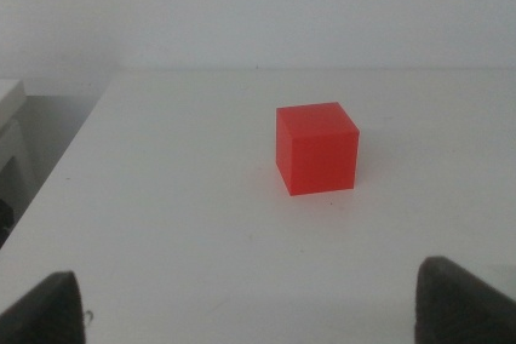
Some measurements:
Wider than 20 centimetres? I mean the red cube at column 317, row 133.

No

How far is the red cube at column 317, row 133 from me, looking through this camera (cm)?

It's roughly 39.8 centimetres from the lens.

